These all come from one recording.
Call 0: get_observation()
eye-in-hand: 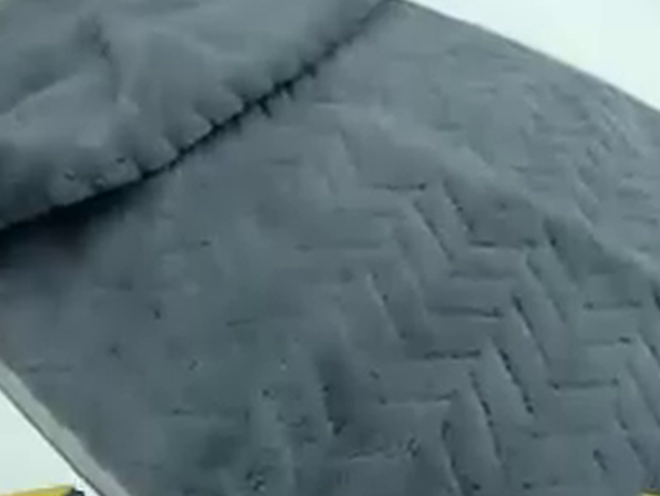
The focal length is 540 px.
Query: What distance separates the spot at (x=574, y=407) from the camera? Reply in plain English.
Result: Somewhere near 15.2cm.
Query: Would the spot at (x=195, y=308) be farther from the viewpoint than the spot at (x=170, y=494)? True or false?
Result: true
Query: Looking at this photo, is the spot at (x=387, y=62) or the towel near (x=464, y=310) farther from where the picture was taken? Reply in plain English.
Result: Looks like the spot at (x=387, y=62).
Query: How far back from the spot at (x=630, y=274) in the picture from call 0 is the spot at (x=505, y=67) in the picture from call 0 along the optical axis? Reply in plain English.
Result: Depth difference is 10.2cm.
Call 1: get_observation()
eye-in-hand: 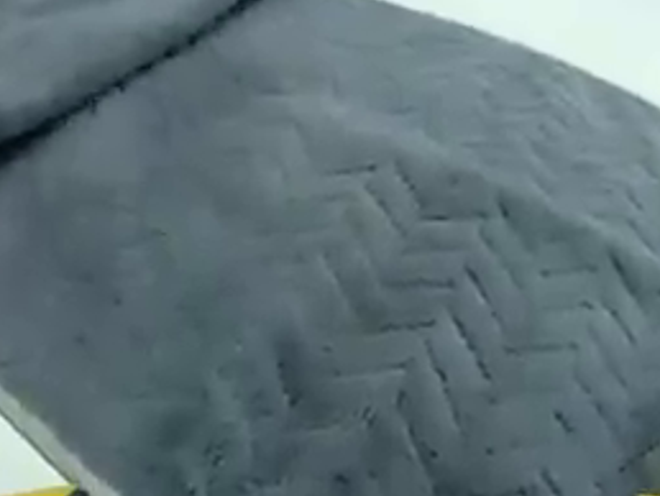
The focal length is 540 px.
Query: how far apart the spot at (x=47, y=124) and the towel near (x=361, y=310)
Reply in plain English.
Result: They're about 17.9cm apart.
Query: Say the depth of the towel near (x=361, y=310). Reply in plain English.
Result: Looks like 17.2cm.
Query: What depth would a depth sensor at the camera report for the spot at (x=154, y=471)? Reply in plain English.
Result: Its depth is about 13.2cm.
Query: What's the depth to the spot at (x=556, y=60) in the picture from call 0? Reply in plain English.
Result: Depth: 31.2cm.
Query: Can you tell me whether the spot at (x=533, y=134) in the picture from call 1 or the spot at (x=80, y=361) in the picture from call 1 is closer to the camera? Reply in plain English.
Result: The spot at (x=80, y=361) in the picture from call 1.
